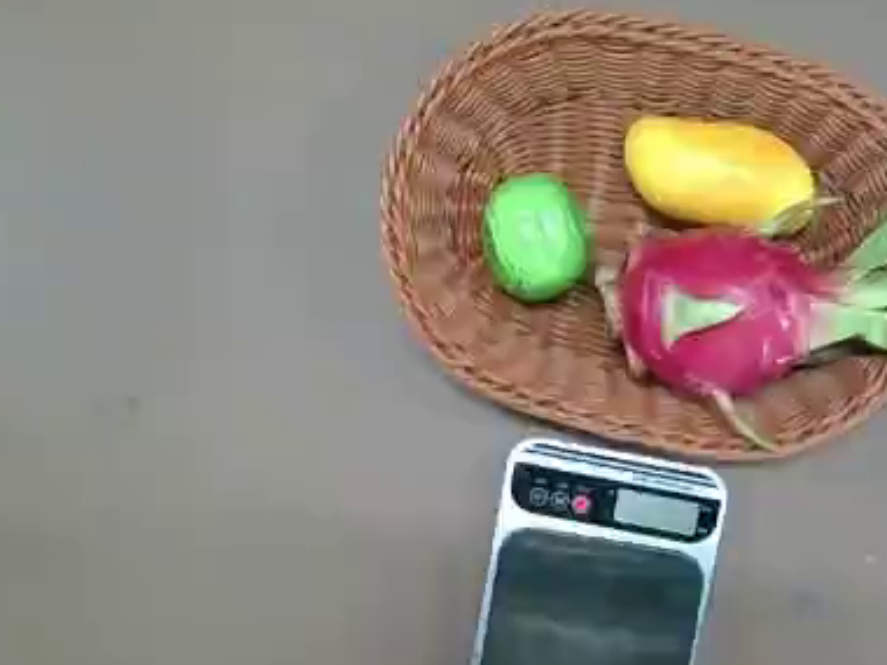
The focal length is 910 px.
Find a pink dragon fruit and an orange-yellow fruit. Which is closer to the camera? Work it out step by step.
Pink dragon fruit: pixel (717, 311), depth ≈ 47.5 cm
Orange-yellow fruit: pixel (717, 173), depth ≈ 53.5 cm
Comparison: 47.5 < 53.5
Answer: pink dragon fruit
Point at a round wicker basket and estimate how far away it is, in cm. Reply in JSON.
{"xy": [461, 143], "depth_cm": 57.7}
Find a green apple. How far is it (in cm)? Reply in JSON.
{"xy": [538, 234], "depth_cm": 52.5}
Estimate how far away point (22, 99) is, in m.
0.611
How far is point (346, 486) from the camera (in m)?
0.625
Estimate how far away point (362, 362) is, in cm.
61.8
